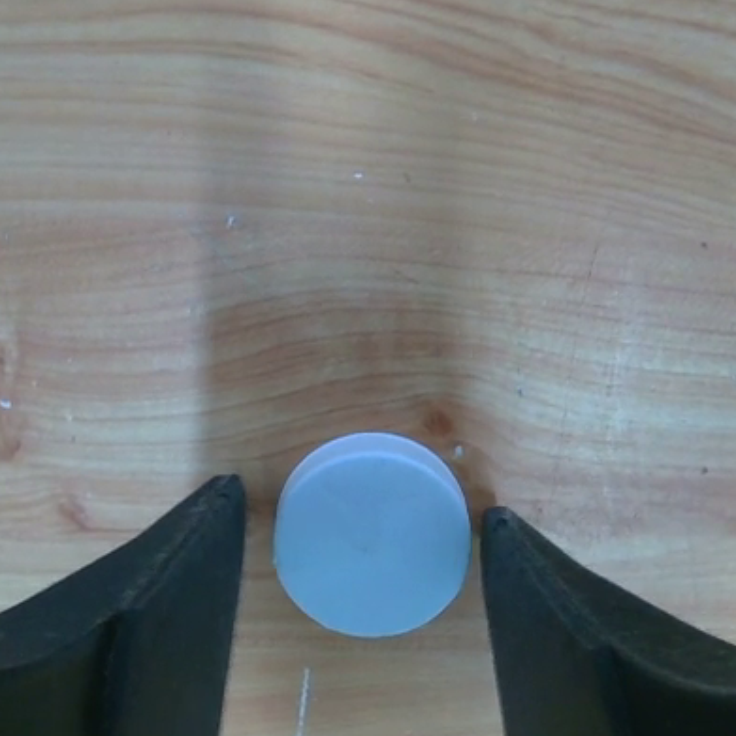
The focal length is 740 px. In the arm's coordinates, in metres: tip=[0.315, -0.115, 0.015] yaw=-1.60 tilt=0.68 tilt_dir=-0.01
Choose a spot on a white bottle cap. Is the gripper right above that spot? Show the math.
White bottle cap: pixel (375, 539)
Spot straight below the gripper: (359, 516)
Offset right in the picture: about 0.004 m
Offset up in the picture: about -0.002 m
Picture right, in the arm's axes = (cos(yaw), sin(yaw)) = (cos(-1.60), sin(-1.60)) = (-0.029, -1.000)
Picture up, in the arm's axes = (-sin(yaw), cos(yaw)) = (1.000, -0.029)
Move = offset right * picture right + offset up * picture up = 0.004 * (-0.029, -1.000) + (-0.002) * (1.000, -0.029) = (-0.002, -0.004) m
New position = tip + move = (0.315, -0.115) + (-0.002, -0.004) = (0.313, -0.119) m
Length of the move = sqrt((-0.002)^2 + (-0.004)^2) = 0.004 m
Lined up (within 0.02 m)? 0.004 < 0.02, so yes
